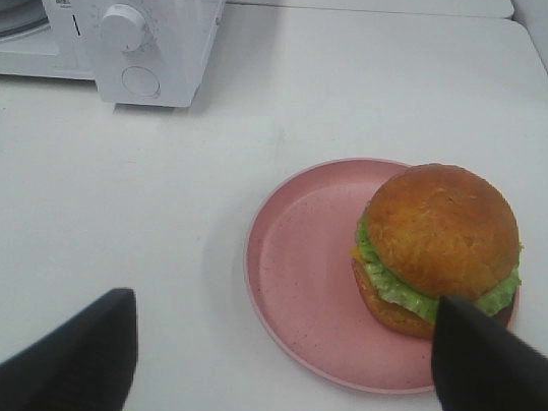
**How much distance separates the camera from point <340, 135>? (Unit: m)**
0.510 m

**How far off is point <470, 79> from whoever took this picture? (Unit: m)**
0.571 m

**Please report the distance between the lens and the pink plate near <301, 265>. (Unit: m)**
0.407 m

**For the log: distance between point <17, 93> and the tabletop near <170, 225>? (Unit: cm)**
25.6 cm

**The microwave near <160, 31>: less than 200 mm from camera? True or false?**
false

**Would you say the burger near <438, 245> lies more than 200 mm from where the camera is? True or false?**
true

